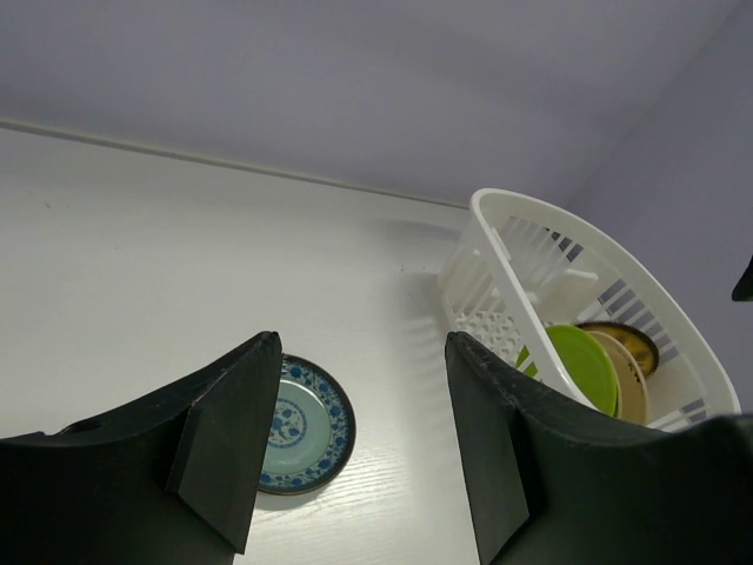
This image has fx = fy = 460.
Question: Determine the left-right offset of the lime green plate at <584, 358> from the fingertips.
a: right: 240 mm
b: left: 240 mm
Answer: a

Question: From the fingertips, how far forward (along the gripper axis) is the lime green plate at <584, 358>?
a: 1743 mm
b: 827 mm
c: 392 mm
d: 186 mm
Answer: d

